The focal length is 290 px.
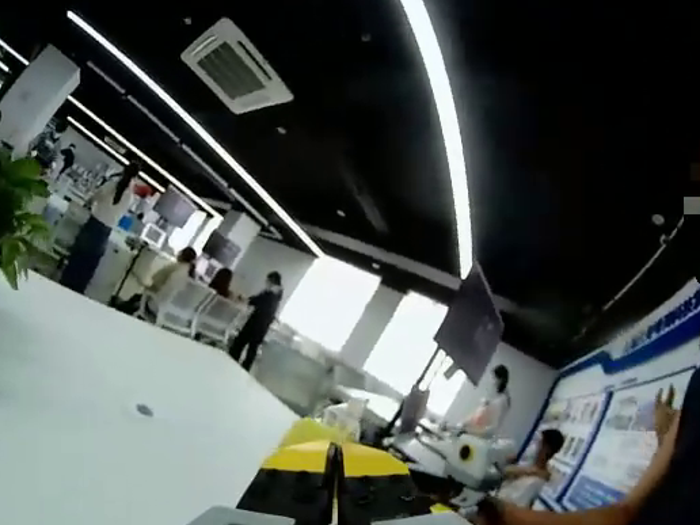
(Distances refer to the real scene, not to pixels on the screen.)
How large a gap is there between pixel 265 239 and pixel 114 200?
15.500ft

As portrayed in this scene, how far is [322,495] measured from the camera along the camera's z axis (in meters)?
0.063

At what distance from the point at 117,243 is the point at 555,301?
16.677ft

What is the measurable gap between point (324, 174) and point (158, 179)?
4802 mm

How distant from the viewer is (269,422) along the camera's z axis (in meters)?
0.768

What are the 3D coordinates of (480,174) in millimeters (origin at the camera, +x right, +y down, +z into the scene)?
(1108, -782, 2197)

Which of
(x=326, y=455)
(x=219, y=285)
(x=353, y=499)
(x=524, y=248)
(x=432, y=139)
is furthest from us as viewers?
(x=219, y=285)

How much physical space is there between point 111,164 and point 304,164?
4807 mm

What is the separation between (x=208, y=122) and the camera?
10.855ft

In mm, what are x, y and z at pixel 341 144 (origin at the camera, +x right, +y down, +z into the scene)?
(-79, -1228, 2800)

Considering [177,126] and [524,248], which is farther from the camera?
[177,126]

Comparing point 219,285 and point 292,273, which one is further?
point 292,273

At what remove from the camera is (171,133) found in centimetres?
396.3

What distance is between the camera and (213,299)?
8.899 ft

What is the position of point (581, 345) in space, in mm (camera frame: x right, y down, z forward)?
(3250, 980, 2909)

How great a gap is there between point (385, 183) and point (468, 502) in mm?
3079

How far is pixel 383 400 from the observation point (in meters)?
3.051

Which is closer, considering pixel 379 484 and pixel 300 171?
pixel 379 484

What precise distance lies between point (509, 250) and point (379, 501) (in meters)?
3.288

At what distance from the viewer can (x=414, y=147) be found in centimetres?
237.3

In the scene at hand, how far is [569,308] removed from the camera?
9.486 ft

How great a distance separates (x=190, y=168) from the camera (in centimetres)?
521.5

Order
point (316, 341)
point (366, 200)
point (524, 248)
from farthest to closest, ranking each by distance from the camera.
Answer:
point (316, 341)
point (366, 200)
point (524, 248)
